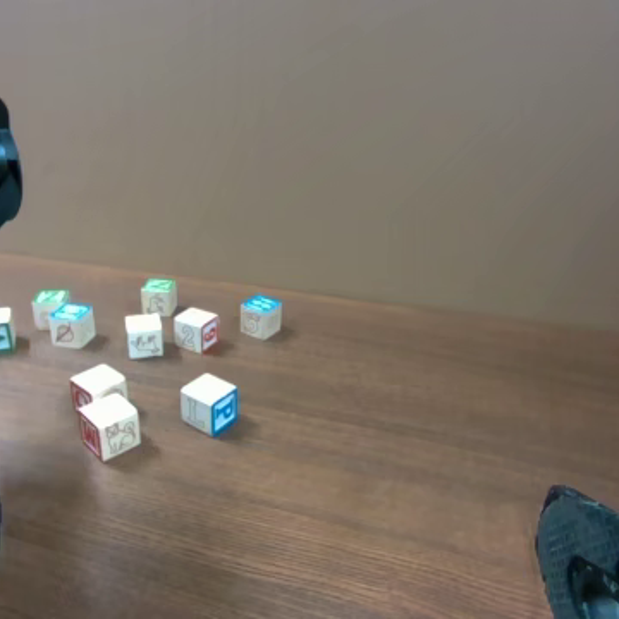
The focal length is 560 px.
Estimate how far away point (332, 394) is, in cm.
45.6
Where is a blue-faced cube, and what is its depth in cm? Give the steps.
Location: (208, 394)
Endpoints: (181, 390), (236, 417)
Apparent size = sqrt((236 - 181)**2 + (417 - 390)**2) = 61 px
Actual size ~ 4.5 cm
Distance = focal length * actual size / apparent size = 560 * 4.5 / 61 = 41.3 cm
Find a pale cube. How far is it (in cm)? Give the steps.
Location: (109, 415)
Endpoints: (82, 440), (136, 413)
Apparent size = sqrt((136 - 82)**2 + (440 - 413)**2) = 60 px
Actual size ~ 4.3 cm
Distance = focal length * actual size / apparent size = 560 * 4.3 / 60 = 40.1 cm
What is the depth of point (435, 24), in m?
0.51
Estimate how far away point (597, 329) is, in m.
0.58
